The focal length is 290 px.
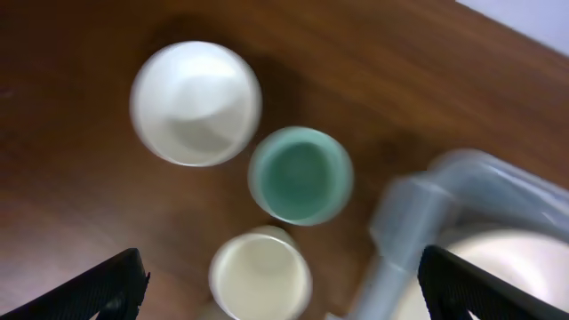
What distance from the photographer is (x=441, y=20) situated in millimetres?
314

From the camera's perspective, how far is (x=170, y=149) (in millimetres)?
291

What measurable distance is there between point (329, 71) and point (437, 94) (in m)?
0.12

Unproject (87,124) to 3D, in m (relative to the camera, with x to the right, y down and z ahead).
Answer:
(-0.227, -0.041, 0.328)

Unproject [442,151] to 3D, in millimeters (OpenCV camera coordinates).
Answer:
(170, -10, 313)

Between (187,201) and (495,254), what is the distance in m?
0.32

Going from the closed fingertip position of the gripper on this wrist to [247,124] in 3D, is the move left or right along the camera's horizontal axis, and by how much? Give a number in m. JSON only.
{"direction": "left", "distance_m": 0.041}

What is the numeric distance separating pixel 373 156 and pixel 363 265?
12.0 centimetres

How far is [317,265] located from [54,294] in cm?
28.0

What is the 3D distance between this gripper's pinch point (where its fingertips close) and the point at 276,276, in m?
0.24

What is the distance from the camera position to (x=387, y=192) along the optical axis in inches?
12.38

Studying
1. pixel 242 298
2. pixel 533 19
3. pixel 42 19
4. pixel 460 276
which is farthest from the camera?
pixel 42 19

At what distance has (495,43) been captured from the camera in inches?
12.27

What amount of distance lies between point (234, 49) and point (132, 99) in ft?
0.42

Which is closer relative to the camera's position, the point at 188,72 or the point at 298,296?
the point at 298,296

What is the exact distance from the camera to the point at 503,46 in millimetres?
311

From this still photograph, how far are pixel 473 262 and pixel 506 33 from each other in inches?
9.73

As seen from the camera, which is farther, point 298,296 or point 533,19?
point 533,19

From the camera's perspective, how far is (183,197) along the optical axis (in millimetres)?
323

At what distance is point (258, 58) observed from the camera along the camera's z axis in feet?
1.05

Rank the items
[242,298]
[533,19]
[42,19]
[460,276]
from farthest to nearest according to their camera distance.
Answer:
[42,19] → [533,19] → [242,298] → [460,276]

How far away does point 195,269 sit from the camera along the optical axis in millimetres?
322

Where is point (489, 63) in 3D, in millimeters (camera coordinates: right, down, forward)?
(222, -106, 312)

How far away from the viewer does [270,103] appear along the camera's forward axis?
0.32 m

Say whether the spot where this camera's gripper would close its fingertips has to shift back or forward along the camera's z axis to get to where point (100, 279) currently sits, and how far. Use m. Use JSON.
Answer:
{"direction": "back", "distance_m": 0.022}

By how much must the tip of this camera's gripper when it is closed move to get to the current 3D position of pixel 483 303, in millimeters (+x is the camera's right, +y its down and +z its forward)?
(47, 0, -28)
